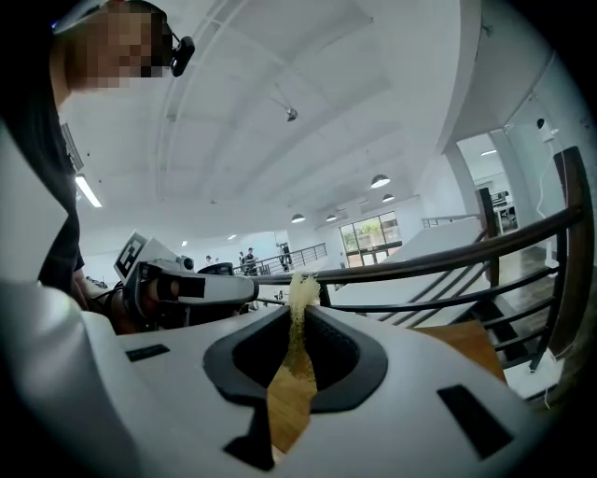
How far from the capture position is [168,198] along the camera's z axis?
3345mm

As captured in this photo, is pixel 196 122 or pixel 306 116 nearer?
pixel 196 122

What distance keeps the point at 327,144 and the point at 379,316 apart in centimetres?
407.7

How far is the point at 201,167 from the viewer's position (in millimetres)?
2896

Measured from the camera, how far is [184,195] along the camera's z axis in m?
3.630

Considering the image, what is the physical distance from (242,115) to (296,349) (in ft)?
10.466

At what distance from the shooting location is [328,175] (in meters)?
4.745

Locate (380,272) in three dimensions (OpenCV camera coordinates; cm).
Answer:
(39.4, 16.1, 59.5)

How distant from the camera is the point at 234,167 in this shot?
3.387 meters

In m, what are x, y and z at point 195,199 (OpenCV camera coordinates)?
(-3.414, -1.309, 4.072)

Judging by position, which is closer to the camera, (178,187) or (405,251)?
(405,251)

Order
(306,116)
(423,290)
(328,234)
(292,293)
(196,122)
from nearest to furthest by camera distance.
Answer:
1. (292,293)
2. (423,290)
3. (196,122)
4. (306,116)
5. (328,234)

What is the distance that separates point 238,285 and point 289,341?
64 mm

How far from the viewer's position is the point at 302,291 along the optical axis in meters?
0.107

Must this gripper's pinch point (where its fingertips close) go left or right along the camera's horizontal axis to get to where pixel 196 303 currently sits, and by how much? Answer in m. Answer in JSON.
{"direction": "left", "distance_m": 0.079}

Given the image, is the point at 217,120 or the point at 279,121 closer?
the point at 217,120

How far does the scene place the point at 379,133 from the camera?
9.753ft

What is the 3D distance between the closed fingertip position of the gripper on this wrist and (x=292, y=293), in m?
0.009

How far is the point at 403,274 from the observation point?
0.529 m

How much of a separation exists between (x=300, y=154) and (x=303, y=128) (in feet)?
2.892

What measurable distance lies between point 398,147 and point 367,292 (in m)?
4.583

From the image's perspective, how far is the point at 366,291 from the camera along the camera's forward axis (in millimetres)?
2024

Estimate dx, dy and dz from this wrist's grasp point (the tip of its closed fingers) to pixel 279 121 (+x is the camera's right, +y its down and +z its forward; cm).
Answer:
(-34.2, -244.3, 228.9)

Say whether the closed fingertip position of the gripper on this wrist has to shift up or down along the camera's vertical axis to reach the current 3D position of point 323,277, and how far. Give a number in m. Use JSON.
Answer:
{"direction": "down", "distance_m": 0.183}

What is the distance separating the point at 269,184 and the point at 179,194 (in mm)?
2944

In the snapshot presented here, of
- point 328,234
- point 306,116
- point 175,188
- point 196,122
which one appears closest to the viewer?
point 196,122

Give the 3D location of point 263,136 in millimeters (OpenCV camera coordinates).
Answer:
(-730, -2254, 2691)
